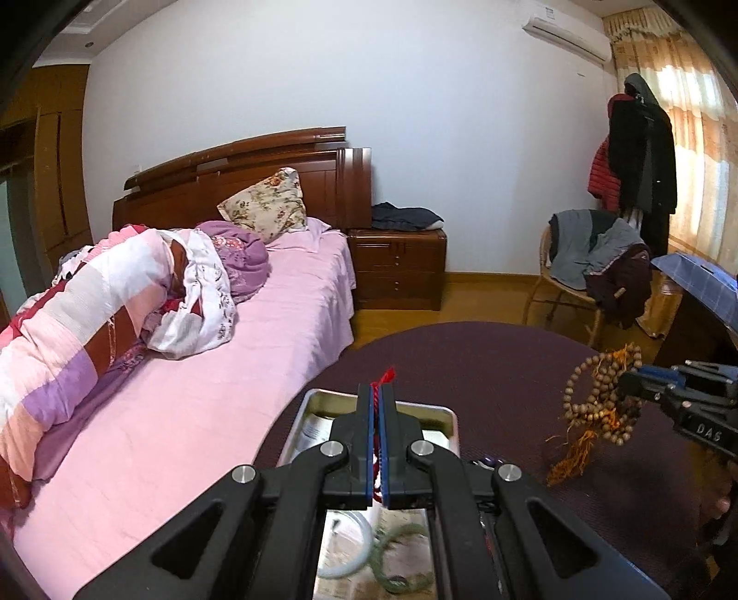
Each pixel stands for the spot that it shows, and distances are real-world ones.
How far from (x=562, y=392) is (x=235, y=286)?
0.906 metres

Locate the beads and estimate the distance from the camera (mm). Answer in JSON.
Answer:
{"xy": [599, 396], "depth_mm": 163}

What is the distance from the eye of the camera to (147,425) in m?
0.417

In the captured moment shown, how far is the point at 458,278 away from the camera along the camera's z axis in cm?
202.1

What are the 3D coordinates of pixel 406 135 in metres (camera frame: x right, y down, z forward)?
(0.222, -1.157, 1.516)

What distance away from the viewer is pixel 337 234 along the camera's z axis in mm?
1459

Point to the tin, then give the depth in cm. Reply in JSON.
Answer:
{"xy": [442, 411], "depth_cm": 26.6}

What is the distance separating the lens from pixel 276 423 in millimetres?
294

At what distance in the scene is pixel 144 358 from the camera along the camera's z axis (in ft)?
1.946

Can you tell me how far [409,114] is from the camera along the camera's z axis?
56.84 inches

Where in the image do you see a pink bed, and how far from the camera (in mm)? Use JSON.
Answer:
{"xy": [184, 393], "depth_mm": 513}

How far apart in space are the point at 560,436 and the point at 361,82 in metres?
1.954

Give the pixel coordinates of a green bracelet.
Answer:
[406,558]

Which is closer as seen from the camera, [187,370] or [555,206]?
[187,370]

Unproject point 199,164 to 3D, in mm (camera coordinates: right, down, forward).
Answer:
(-1128, -1015, 1414)

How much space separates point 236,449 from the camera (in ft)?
1.369

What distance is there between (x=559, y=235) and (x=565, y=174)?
83.7cm

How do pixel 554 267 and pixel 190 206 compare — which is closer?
pixel 554 267

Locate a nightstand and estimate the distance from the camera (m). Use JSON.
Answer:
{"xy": [396, 267], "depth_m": 1.560}

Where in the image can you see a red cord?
(388, 376)

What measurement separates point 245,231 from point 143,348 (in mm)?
589

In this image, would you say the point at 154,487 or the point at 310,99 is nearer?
the point at 154,487

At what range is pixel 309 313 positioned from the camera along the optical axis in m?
0.826
